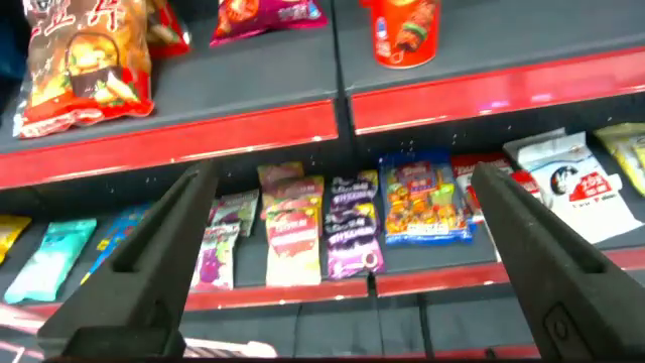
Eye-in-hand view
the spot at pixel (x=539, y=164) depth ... 67.1 cm.
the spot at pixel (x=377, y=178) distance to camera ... 76.0 cm.
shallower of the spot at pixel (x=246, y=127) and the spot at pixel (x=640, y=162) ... The spot at pixel (x=246, y=127).
